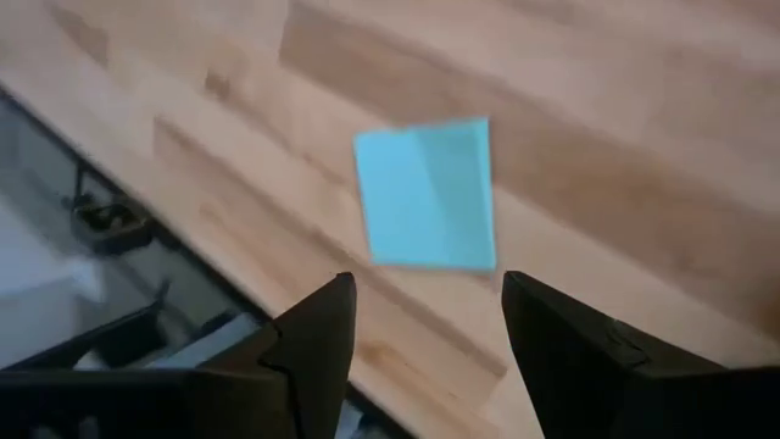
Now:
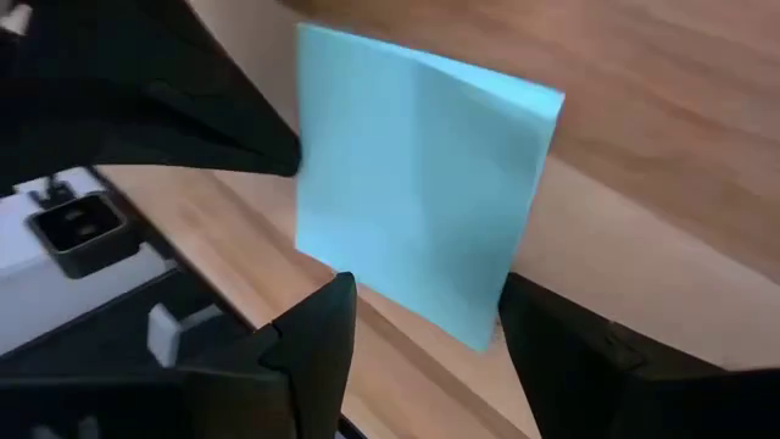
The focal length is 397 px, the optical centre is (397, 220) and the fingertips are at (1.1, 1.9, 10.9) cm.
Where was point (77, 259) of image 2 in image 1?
[106, 242]
